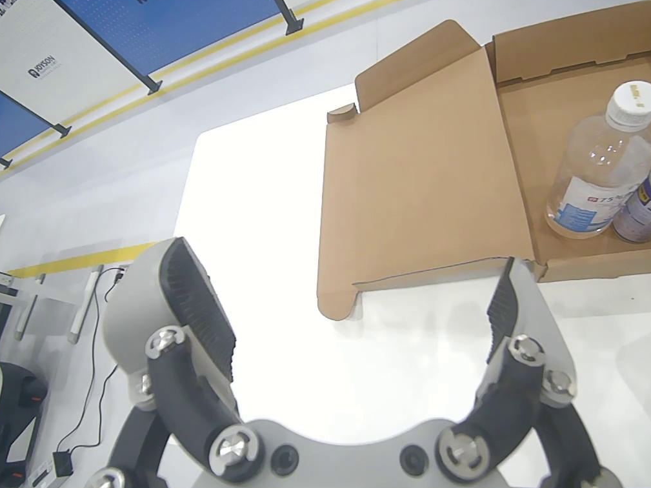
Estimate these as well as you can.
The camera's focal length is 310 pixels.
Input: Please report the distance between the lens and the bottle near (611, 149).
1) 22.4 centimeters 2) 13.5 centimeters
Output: 1
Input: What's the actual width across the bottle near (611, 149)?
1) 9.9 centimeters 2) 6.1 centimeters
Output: 2
